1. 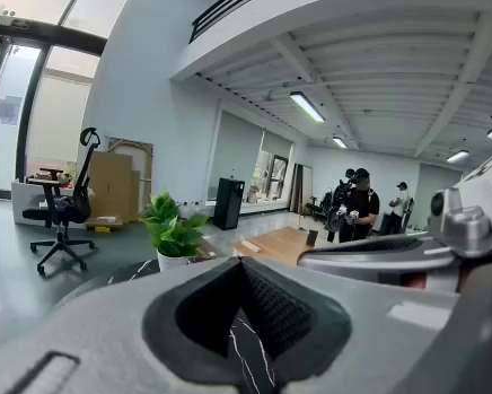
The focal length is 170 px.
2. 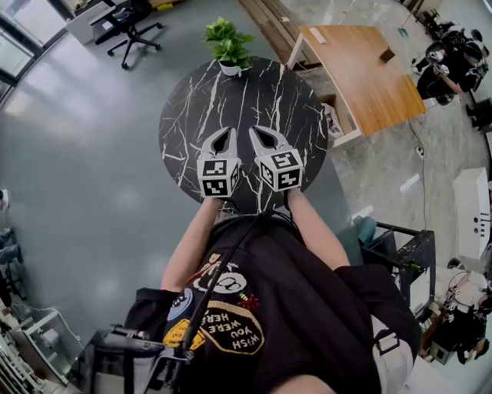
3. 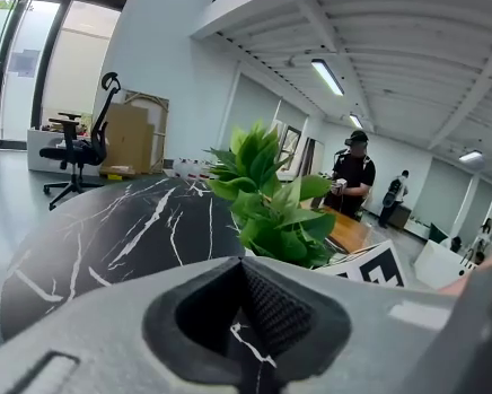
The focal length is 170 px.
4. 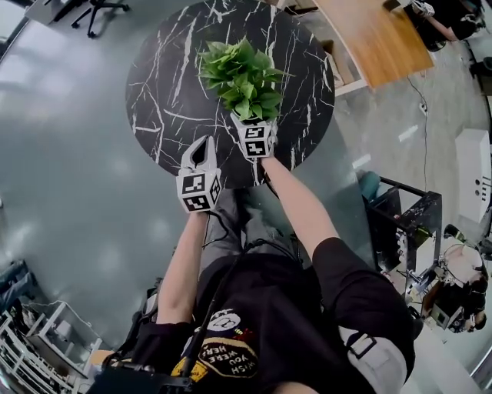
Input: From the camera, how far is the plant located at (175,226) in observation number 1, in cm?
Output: 52 cm.
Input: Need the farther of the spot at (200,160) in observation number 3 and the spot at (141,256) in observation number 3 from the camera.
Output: The spot at (200,160) in observation number 3.
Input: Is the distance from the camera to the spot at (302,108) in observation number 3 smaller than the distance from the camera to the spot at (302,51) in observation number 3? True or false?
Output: False.
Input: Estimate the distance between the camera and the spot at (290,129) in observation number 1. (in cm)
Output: 508 cm.
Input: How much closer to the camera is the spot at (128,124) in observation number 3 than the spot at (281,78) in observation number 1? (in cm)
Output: 30 cm.
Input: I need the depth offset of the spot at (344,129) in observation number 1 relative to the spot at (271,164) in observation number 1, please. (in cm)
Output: -172 cm.
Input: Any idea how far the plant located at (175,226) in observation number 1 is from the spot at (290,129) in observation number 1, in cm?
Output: 534 cm.
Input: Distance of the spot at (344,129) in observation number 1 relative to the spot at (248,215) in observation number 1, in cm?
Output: 330 cm.
